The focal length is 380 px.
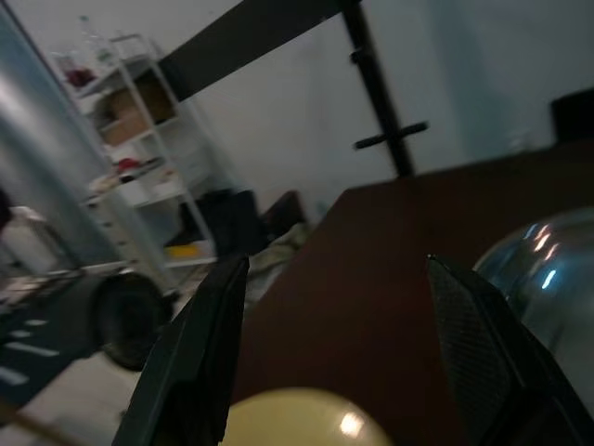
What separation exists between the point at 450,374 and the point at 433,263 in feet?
0.098

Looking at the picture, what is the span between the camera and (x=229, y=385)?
83 mm

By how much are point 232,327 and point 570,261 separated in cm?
24.9

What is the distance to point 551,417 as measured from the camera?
6.5cm

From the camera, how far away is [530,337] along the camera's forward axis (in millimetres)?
74

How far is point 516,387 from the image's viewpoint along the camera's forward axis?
2.62 inches

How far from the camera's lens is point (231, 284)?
8.9 cm

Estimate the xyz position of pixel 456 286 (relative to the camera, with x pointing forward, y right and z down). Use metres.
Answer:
(0.091, 0.038, 0.016)

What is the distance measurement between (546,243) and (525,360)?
0.220 meters

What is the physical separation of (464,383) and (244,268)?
0.196ft

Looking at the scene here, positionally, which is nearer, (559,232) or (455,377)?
(455,377)

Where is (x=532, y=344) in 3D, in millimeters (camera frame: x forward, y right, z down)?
(72, 45, 24)

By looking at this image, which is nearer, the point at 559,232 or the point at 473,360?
the point at 473,360

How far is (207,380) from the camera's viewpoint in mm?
68

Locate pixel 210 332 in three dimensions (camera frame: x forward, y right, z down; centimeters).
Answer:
(7.3, -1.7, 2.2)

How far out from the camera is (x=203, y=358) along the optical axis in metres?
0.068

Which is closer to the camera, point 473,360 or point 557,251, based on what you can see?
point 473,360

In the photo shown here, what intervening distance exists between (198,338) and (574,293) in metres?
0.258

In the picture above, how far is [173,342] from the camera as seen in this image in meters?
0.074

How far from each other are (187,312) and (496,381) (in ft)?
0.207

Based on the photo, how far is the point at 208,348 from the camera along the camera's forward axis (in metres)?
0.070
